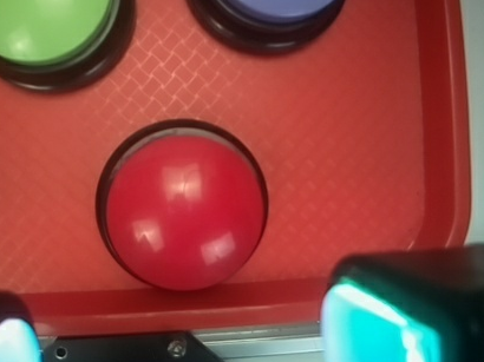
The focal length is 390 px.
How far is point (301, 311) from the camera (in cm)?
19.9
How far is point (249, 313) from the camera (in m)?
0.197
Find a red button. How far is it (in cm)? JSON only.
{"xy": [184, 216], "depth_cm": 16.8}
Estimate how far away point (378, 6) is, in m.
0.211
